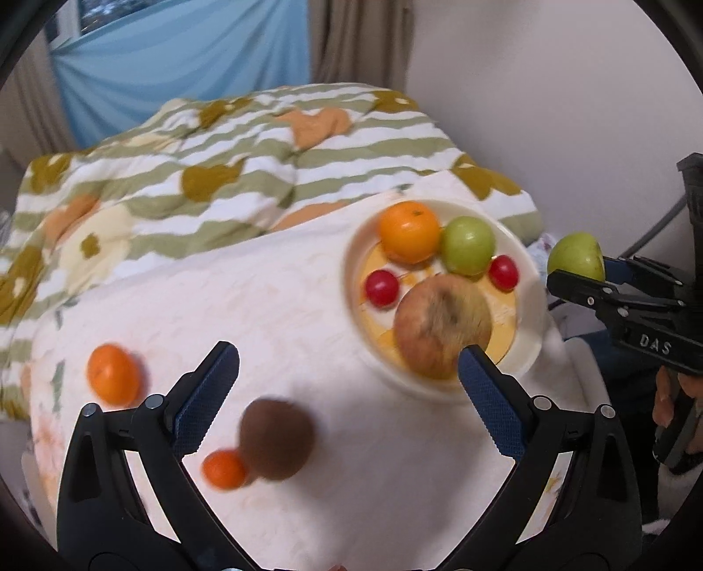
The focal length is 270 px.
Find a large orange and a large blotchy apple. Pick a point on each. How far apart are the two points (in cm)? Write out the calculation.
Large orange: pixel (408, 229), depth: about 22.2 cm
Large blotchy apple: pixel (443, 316), depth: about 16.0 cm
Difference in the image plane: about 6.3 cm
Depth difference = 22.2 - 16.0 = 6.2 cm
Distance = sqrt(difference in the image plane^2 + depth difference^2) = sqrt(6.3^2 + 6.2^2) = 8.8 cm
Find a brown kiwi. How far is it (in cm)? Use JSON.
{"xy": [277, 433], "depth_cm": 14.2}
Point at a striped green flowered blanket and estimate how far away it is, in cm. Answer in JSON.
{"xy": [208, 175], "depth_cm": 54.6}
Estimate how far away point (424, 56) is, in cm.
85.1
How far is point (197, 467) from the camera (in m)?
0.147
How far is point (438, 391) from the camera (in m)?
0.166
